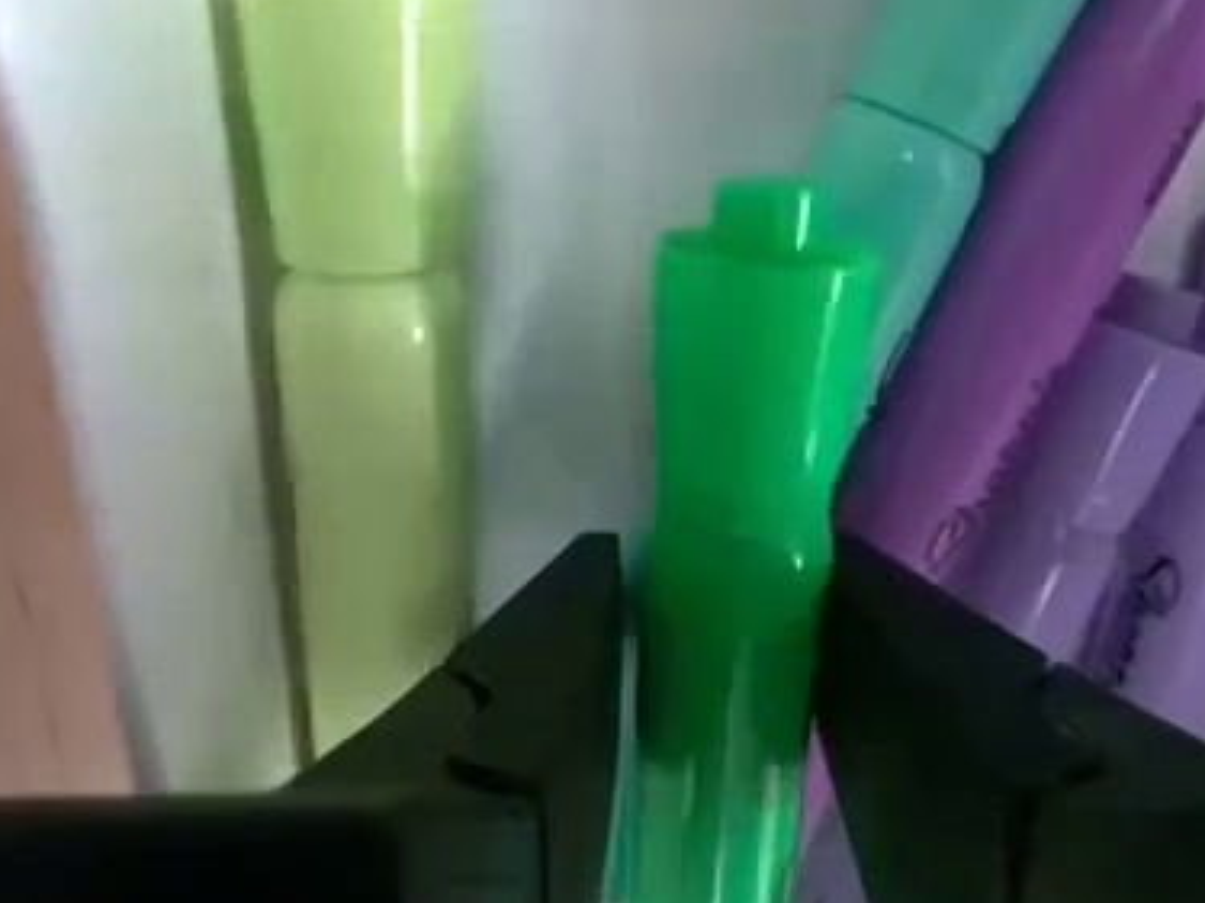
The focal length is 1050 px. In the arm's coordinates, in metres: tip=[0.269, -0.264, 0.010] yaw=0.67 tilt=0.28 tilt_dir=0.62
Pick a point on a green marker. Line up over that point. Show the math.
Green marker: at (734, 425)
Spot straight below the gripper: (717, 573)
Gap right in the picture ~ -0.006 m
Gap up in the picture ~ 0.024 m
Picture right, in the arm's axes = (cos(yaw), sin(yaw)) = (cos(0.67), sin(0.67)) = (0.784, 0.621)
Picture up, in the arm's axes = (-sin(yaw), cos(yaw)) = (-0.621, 0.784)
Move = gap right * picture right + gap up * picture up = -0.006 * (0.784, 0.621) + 0.024 * (-0.621, 0.784) = (-0.020, 0.015) m
Goal = tip + move = (0.269, -0.264) + (-0.020, 0.015) = (0.249, -0.249) m
Length of the move = sqrt((-0.020)**2 + 0.015**2) = 0.025 m
Lined up already (within 0.02 m)? 0.025 >= 0.02, so no
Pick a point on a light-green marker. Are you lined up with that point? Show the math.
Light-green marker: at (348, 297)
Spot straight below the gripper: (717, 573)
Gap right in the picture ~ -0.034 m
Gap up in the picture ~ 0.031 m
Picture right, in the arm's axes = (cos(yaw), sin(yaw)) = (cos(0.67), sin(0.67)) = (0.784, 0.621)
Picture up, in the arm's axes = (-sin(yaw), cos(yaw)) = (-0.621, 0.784)
Move = gap right * picture right + gap up * picture up = -0.034 * (0.784, 0.621) + 0.031 * (-0.621, 0.784) = (-0.046, 0.003) m
Goal = tip + move = (0.269, -0.264) + (-0.046, 0.003) = (0.223, -0.261) m
Length of the move = sqrt((-0.046)**2 + 0.003**2) = 0.046 m
Lined up (within 0.02 m)? 0.046 >= 0.02, so no
